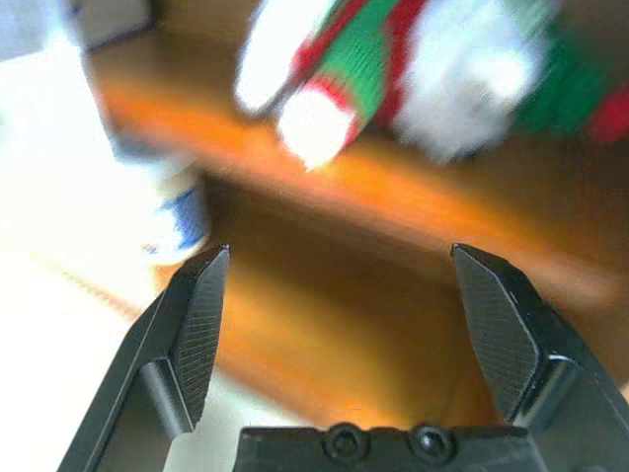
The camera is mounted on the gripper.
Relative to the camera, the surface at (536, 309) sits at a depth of 7.9 cm.
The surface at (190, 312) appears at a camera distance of 7.9 cm.
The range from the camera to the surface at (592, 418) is 6.5 cm.
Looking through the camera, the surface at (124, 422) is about 6.5 cm away.
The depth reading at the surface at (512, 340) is 7.9 cm.
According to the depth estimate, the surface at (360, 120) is 18.7 cm from the camera.
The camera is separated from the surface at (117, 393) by 6.5 cm.
